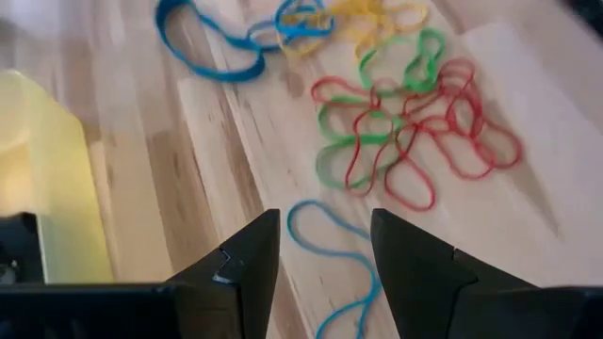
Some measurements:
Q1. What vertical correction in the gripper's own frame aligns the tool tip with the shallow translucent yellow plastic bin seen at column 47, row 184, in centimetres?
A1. Down by 3.3 cm.

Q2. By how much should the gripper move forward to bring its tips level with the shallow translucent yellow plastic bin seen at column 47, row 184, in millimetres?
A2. Approx. 117 mm.

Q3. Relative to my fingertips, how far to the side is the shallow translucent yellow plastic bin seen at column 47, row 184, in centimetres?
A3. Left by 20.7 cm.

